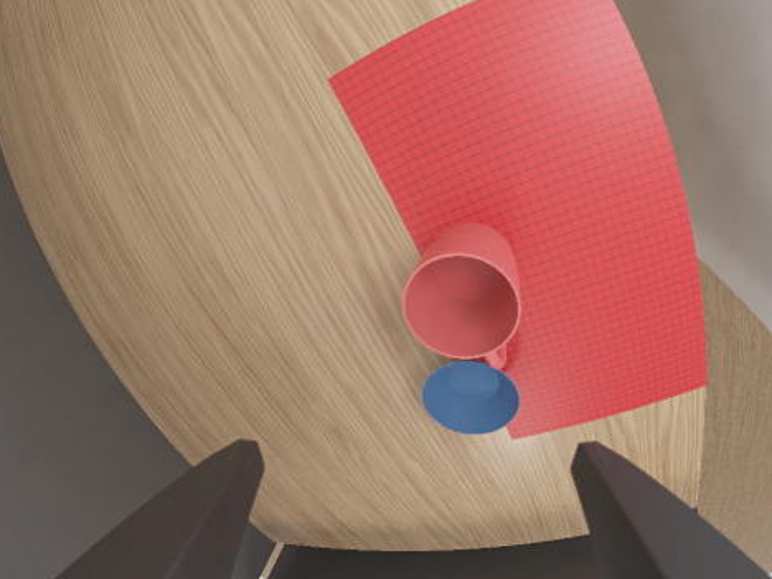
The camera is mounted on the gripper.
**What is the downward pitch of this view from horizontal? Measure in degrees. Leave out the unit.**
59

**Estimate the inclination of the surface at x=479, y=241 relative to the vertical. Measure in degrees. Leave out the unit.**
2

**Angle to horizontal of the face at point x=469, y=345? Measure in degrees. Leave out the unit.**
90

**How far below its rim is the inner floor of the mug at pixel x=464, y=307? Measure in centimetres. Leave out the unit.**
8

